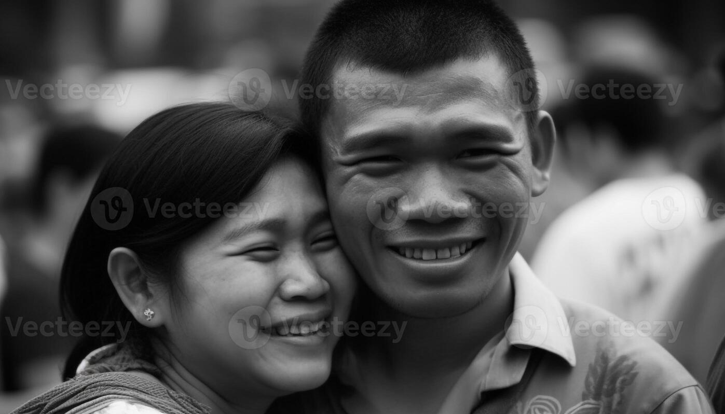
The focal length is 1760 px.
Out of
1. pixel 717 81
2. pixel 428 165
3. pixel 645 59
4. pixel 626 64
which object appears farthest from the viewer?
pixel 645 59

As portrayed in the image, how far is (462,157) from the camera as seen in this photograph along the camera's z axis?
416cm

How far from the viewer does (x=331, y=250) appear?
4475 millimetres

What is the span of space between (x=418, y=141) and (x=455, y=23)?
0.37 m

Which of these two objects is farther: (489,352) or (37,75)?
(37,75)

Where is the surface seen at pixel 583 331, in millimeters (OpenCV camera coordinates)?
(538, 303, 4294)

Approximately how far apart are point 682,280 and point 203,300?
312 cm

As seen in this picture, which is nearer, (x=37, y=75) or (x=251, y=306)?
(x=251, y=306)

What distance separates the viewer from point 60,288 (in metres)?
5.02

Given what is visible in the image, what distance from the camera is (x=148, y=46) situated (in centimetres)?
3379

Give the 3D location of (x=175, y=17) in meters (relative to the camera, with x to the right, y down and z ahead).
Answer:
(-4.01, -4.06, 37.73)

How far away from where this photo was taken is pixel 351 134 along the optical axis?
13.9ft

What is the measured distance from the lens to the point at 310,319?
4336mm

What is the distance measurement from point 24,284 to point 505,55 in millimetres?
4079

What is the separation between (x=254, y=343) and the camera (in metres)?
4.27

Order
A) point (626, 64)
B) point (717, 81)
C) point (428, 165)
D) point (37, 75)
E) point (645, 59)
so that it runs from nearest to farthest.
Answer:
1. point (428, 165)
2. point (717, 81)
3. point (626, 64)
4. point (645, 59)
5. point (37, 75)

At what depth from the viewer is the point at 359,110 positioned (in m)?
4.22

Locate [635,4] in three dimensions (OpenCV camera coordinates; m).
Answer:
(4.46, -3.30, 28.80)

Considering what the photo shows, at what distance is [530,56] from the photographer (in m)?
4.69

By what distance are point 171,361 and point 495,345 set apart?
85 centimetres

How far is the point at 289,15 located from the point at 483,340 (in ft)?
94.9

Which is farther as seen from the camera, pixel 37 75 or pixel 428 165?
pixel 37 75

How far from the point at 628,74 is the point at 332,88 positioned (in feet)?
16.0
